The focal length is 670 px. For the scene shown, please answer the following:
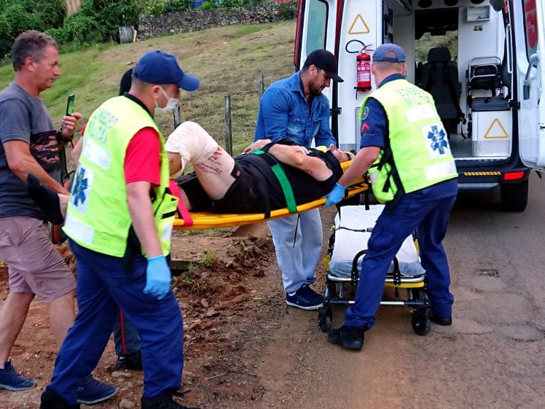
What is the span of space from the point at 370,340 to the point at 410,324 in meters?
0.39

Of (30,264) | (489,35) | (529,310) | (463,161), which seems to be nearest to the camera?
(30,264)

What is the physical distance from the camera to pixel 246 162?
13.8ft

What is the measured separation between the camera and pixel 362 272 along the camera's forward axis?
419 cm

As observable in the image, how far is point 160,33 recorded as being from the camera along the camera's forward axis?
35.5m

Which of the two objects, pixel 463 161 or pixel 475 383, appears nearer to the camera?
pixel 475 383

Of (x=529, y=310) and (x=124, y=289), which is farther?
(x=529, y=310)

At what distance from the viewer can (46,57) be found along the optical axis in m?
3.75

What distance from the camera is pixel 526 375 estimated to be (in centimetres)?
378

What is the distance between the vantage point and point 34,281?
3764 millimetres

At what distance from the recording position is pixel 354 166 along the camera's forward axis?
416 cm

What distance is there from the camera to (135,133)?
296cm

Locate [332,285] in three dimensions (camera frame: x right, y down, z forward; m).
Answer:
(0.43, 0.57, 4.74)

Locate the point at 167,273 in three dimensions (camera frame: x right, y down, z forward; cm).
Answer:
(-48, 31, 306)

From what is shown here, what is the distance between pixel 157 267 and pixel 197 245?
3468 millimetres

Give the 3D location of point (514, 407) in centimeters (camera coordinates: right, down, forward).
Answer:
(127, 106, 345)

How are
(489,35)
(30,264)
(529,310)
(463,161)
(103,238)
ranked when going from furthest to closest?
(489,35)
(463,161)
(529,310)
(30,264)
(103,238)

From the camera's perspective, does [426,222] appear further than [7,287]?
No

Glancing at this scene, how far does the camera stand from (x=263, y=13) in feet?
112

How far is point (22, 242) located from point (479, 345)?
2809 millimetres

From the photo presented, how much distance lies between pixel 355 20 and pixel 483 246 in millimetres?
2591

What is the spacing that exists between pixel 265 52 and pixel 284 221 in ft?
62.0

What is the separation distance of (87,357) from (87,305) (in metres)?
0.27
